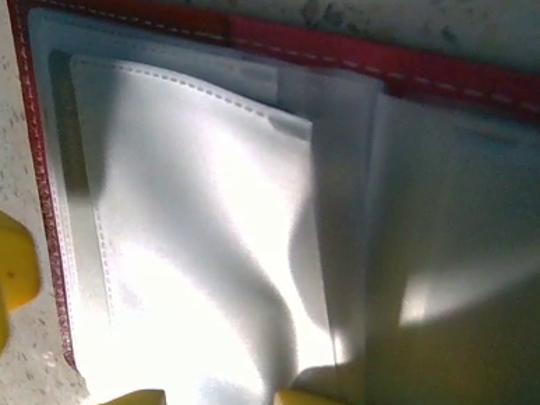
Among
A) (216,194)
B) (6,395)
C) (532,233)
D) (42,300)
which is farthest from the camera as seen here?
(6,395)

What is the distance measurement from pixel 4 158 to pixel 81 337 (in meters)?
0.060

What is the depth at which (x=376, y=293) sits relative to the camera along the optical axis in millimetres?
74

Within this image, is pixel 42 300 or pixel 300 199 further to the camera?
pixel 42 300

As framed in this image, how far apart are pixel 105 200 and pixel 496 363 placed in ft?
0.236

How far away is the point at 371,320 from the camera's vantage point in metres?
0.076

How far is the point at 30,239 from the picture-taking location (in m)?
0.109

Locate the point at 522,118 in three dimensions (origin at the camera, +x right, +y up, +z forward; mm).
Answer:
(25, 8, 57)

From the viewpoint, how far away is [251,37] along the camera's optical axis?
7.5cm

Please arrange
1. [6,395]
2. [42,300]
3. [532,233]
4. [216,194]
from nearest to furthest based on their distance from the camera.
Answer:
[532,233], [216,194], [42,300], [6,395]

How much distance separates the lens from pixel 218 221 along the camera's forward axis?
8.5cm

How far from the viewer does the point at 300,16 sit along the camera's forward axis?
0.237 ft

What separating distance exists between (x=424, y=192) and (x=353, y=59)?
18 millimetres

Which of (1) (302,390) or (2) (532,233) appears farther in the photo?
(1) (302,390)

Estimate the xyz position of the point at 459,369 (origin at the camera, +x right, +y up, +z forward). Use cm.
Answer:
(2.4, -2.1, 7.0)

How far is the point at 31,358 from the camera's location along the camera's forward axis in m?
0.199

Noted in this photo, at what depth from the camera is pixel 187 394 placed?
109 millimetres

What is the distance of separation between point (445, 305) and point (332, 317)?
17mm

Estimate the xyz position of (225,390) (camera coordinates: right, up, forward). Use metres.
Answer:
(-0.008, -0.035, 0.101)

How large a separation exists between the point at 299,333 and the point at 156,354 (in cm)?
4.1

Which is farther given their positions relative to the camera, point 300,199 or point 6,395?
point 6,395

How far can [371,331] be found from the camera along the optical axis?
0.077m
